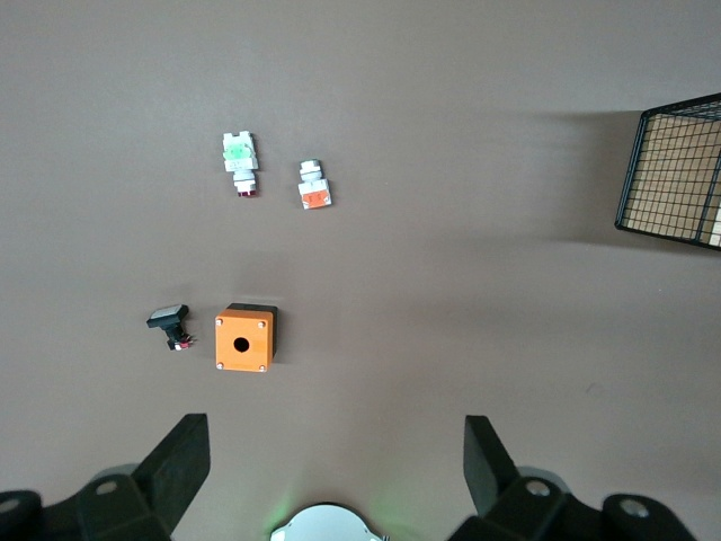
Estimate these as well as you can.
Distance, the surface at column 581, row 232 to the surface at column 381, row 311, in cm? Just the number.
30.5
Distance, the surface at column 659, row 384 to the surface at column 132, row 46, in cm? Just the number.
89.3
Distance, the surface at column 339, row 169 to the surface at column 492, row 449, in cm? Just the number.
51.7
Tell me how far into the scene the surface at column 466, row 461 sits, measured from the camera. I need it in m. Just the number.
0.147
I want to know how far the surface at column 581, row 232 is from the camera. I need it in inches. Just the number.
24.1
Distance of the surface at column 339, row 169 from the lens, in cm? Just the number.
59.9
